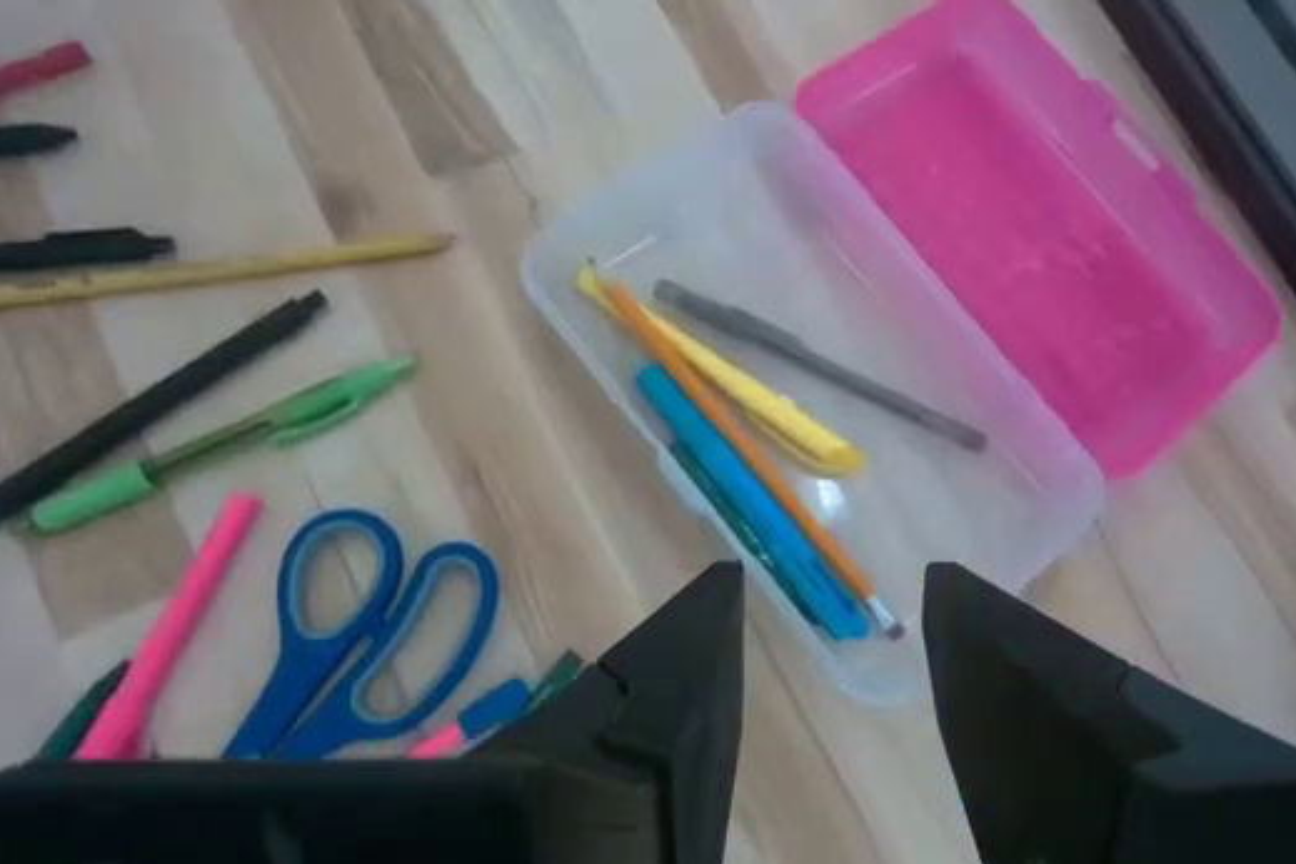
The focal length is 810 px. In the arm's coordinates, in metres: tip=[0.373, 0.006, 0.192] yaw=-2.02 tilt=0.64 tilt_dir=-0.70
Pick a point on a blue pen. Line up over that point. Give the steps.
Blue pen: pixel (820, 590)
Where the gripper would land: (687, 639)
Gap right in the image: about 0.049 m
Gap up in the image: about 0.018 m
Image right, in the arm's axes = (cos(yaw), sin(yaw)) = (cos(-2.02), sin(-2.02)) = (-0.434, -0.901)
Image up, in the arm's axes = (-sin(yaw), cos(yaw)) = (0.901, -0.434)
Move = gap right * image right + gap up * image up = 0.049 * (-0.434, -0.901) + 0.018 * (0.901, -0.434) = (-0.005, -0.052) m
New position = tip + move = (0.373, 0.006) + (-0.005, -0.052) = (0.368, -0.046) m
Distance to move = sqrt((-0.005)^2 + (-0.052)^2) = 0.052 m
Already lined up (within 0.02 m)? 0.052 >= 0.02, so no
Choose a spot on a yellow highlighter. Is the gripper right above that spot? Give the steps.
Yellow highlighter: pixel (802, 438)
Where the gripper would land: (687, 639)
Gap right in the image: about 0.043 m
Gap up in the image: about 0.077 m
Image right, in the arm's axes = (cos(yaw), sin(yaw)) = (cos(-2.02), sin(-2.02)) = (-0.434, -0.901)
Image up, in the arm's axes = (-sin(yaw), cos(yaw)) = (0.901, -0.434)
Move = gap right * image right + gap up * image up = 0.043 * (-0.434, -0.901) + 0.077 * (0.901, -0.434) = (0.051, -0.072) m
New position = tip + move = (0.373, 0.006) + (0.051, -0.072) = (0.424, -0.066) m
Distance to move = sqrt(0.051^2 + (-0.072)^2) = 0.088 m
Lined up (within 0.02 m)? 0.088 >= 0.02, so no
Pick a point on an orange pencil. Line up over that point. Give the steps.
Orange pencil: pixel (620, 298)
Where the gripper would land: (687, 639)
Gap right in the image: about -0.030 m
Gap up in the image: about 0.132 m
Image right, in the arm's axes = (cos(yaw), sin(yaw)) = (cos(-2.02), sin(-2.02)) = (-0.434, -0.901)
Image up, in the arm's axes = (-sin(yaw), cos(yaw)) = (0.901, -0.434)
Move = gap right * image right + gap up * image up = -0.030 * (-0.434, -0.901) + 0.132 * (0.901, -0.434) = (0.132, -0.030) m
New position = tip + move = (0.373, 0.006) + (0.132, -0.030) = (0.505, -0.024) m
Distance to move = sqrt(0.132^2 + (-0.030)^2) = 0.135 m
Already lined up (within 0.02 m)? 0.135 >= 0.02, so no
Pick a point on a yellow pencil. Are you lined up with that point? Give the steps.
Yellow pencil: pixel (171, 275)
Where the gripper would land: (687, 639)
Gap right in the image: about -0.198 m
Gap up in the image: about 0.131 m
Image right, in the arm's axes = (cos(yaw), sin(yaw)) = (cos(-2.02), sin(-2.02)) = (-0.434, -0.901)
Image up, in the arm's axes = (-sin(yaw), cos(yaw)) = (0.901, -0.434)
Move = gap right * image right + gap up * image up = -0.198 * (-0.434, -0.901) + 0.131 * (0.901, -0.434) = (0.204, 0.122) m
New position = tip + move = (0.373, 0.006) + (0.204, 0.122) = (0.577, 0.128) m
Distance to move = sqrt(0.204^2 + 0.122^2) = 0.238 m
Lined up (within 0.02 m)? 0.238 >= 0.02, so no
